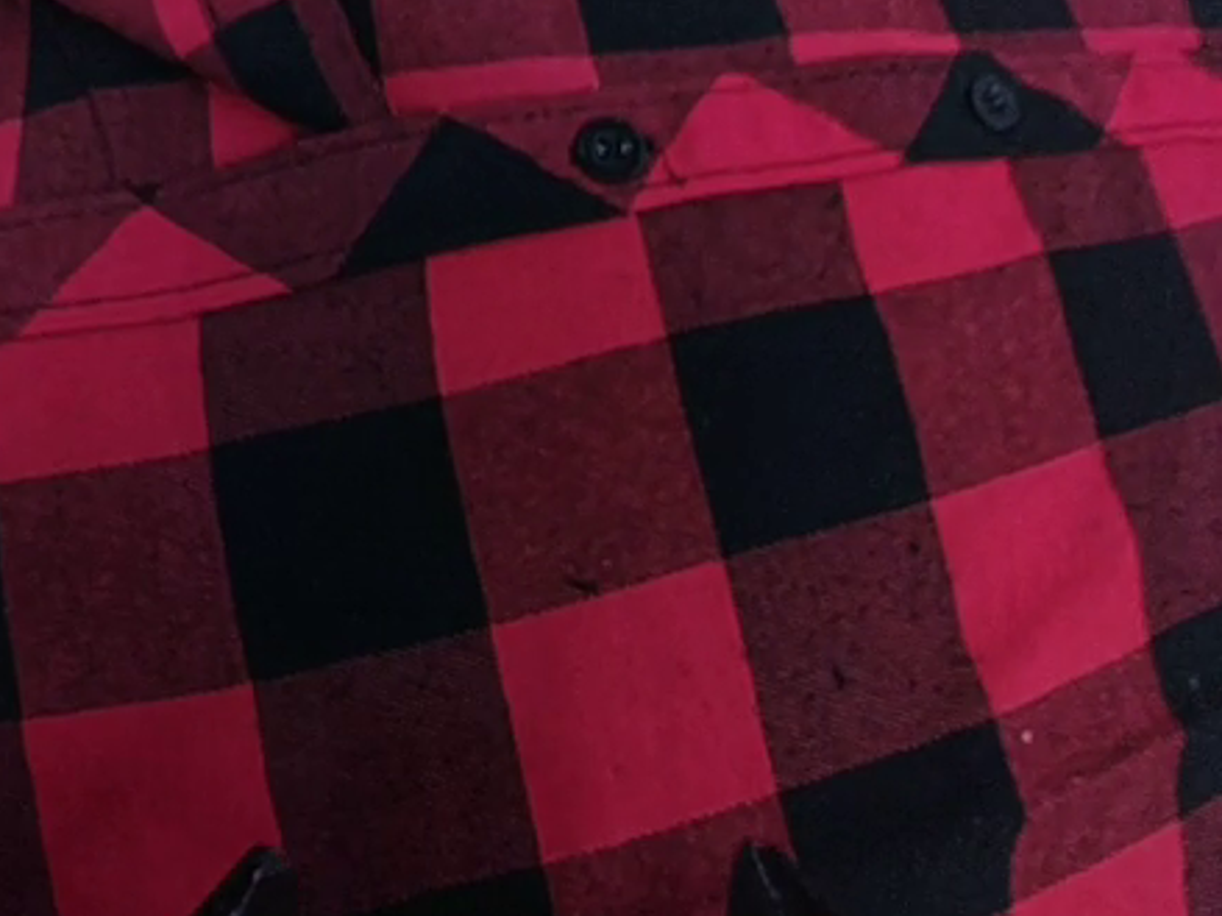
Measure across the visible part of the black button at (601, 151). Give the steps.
Actual span ≈ 1.4 cm
Edges: (574, 151), (649, 151)
Span in pixels = 649 - 574 = 75 px
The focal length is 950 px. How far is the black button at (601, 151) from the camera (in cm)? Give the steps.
Distance from the camera = focal length · actual span / span in pixels = 950 · 1.4 / 75 = 17.7 cm
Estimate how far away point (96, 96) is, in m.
0.168
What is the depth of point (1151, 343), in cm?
16.0
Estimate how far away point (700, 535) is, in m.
0.149
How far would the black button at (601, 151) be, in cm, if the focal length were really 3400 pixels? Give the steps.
Distance from the camera = focal length · actual span / span in pixels = 3400 · 1.4 / 75 = 63.5 cm
